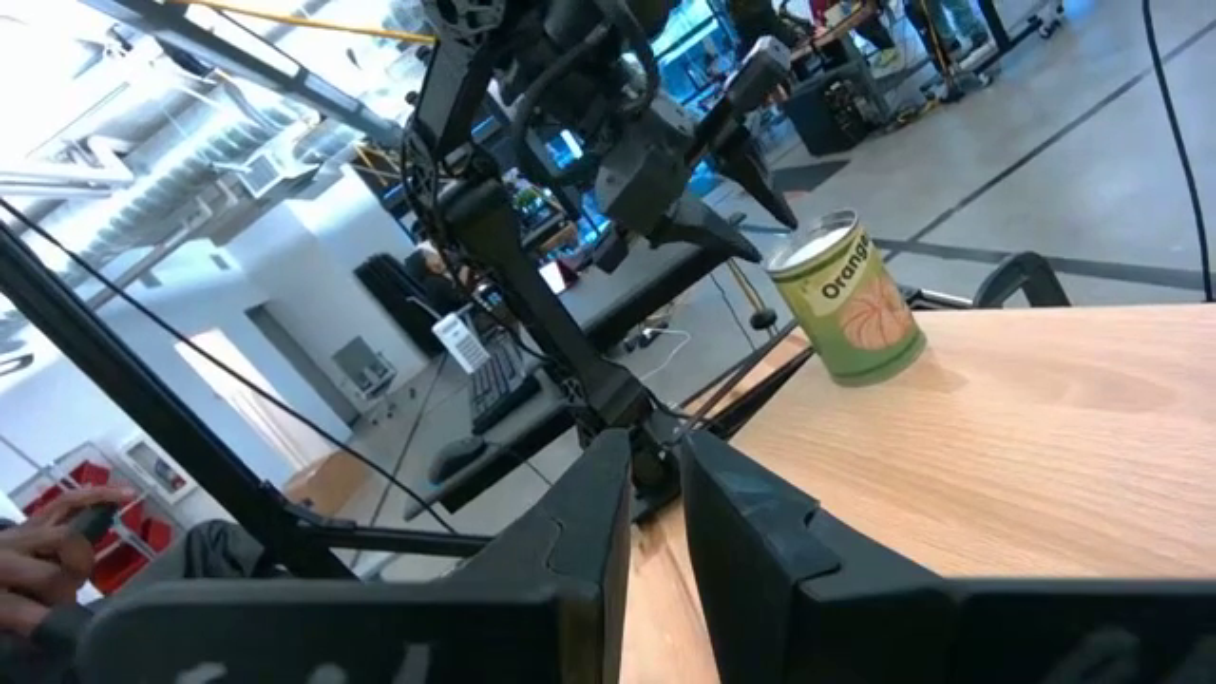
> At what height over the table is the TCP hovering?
0.18 m
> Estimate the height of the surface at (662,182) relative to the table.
0.19 m
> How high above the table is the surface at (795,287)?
0.07 m
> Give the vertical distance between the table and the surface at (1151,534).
0.00 m
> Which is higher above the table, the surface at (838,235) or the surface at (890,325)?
the surface at (838,235)
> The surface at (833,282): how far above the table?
0.07 m
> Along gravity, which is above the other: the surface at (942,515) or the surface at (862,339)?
the surface at (862,339)
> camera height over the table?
0.23 m
